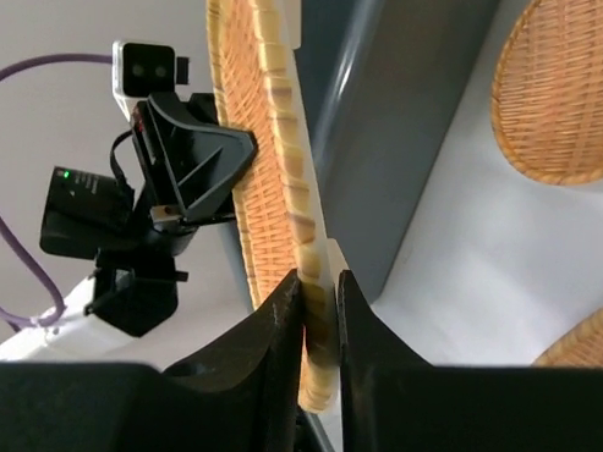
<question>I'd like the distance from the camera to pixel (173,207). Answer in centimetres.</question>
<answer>Approx. 33.9 cm.</answer>
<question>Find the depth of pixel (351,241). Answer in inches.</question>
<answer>Approx. 20.0 in.</answer>
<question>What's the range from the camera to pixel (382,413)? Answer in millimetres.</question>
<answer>Approx. 32 mm.</answer>
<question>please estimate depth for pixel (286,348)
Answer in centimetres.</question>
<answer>Approx. 10.4 cm.</answer>
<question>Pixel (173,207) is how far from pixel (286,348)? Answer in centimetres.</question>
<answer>Approx. 25.2 cm.</answer>
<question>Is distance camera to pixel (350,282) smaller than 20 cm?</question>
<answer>Yes.</answer>
